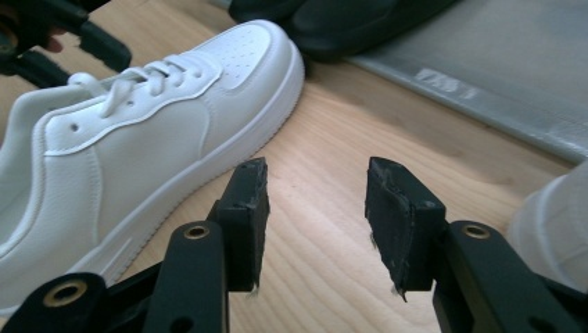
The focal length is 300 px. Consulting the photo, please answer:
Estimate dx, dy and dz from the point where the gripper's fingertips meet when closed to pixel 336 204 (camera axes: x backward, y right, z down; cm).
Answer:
(-9.2, 2.0, 2.0)

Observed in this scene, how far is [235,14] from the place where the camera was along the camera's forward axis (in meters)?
0.307

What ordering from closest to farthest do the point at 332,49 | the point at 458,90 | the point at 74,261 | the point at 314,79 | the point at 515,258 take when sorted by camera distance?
the point at 515,258, the point at 74,261, the point at 458,90, the point at 332,49, the point at 314,79

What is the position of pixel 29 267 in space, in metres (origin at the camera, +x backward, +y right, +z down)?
(-0.159, -0.140, 0.054)

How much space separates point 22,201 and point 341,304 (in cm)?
22.3

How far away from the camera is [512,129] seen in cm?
20.2

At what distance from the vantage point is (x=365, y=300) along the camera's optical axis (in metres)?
0.169

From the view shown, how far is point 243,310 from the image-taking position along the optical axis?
180 millimetres

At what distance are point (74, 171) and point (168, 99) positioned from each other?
0.064 meters

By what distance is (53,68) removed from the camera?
0.193m

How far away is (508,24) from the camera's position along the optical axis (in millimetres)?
258

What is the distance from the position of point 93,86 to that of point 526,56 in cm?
31.1

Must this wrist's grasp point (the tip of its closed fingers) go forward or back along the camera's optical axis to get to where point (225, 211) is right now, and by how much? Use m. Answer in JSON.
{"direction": "back", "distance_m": 0.040}

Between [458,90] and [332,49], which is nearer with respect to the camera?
[458,90]

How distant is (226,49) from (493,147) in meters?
0.201

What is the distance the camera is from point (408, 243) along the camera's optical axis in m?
0.074

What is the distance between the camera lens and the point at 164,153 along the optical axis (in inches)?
7.50

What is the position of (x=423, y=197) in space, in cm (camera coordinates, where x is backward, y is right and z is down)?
(-7.5, 3.2, 0.8)

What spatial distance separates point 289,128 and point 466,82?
143mm

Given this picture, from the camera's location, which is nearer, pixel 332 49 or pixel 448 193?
pixel 448 193

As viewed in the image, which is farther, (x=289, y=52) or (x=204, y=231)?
(x=289, y=52)

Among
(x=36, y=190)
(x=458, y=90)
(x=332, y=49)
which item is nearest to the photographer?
(x=36, y=190)

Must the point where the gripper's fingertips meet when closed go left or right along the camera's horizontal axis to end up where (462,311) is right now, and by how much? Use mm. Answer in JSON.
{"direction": "right", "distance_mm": 28}

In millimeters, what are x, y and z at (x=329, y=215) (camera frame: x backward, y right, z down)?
(-201, 24, 33)

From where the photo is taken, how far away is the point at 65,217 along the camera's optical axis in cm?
16.1

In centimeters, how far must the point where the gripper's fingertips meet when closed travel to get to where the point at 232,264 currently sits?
4.7

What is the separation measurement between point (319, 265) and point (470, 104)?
159mm
